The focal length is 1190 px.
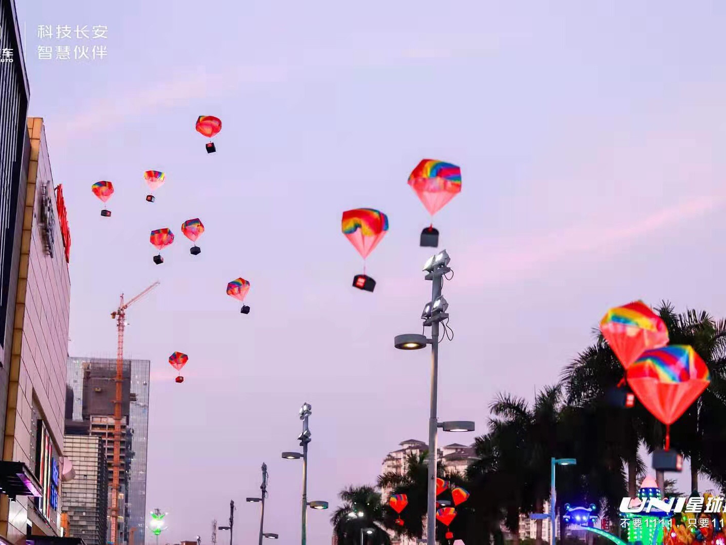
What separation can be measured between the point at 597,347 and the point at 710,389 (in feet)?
18.9

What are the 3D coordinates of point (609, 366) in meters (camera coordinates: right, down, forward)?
(12.13, 4.62, 58.55)

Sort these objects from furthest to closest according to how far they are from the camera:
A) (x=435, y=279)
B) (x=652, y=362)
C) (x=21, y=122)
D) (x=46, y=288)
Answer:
1. (x=46, y=288)
2. (x=21, y=122)
3. (x=652, y=362)
4. (x=435, y=279)

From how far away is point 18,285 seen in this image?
5452cm

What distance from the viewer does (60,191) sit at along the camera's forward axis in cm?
6972

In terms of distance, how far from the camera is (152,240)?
217 ft

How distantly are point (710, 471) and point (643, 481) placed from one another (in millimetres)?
6755

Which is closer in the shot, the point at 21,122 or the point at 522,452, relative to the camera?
the point at 21,122

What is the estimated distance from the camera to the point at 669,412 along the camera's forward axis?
104 ft

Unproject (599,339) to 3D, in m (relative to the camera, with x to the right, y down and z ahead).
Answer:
(11.64, 3.29, 58.48)

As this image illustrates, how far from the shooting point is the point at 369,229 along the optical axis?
30.5m

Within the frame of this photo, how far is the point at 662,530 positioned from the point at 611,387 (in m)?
7.13

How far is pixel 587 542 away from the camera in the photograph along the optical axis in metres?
75.5

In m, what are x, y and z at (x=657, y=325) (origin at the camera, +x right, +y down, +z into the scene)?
(10.19, 1.84, 41.22)

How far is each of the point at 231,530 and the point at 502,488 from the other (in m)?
17.9

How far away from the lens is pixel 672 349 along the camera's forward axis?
3480cm

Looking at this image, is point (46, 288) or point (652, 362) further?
point (46, 288)

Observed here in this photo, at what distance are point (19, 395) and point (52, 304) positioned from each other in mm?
17457

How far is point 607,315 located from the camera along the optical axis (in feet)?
121

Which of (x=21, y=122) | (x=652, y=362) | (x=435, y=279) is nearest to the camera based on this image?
(x=435, y=279)

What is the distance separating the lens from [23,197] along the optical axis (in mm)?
55269

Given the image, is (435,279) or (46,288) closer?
(435,279)

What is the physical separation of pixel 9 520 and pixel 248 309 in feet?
47.7
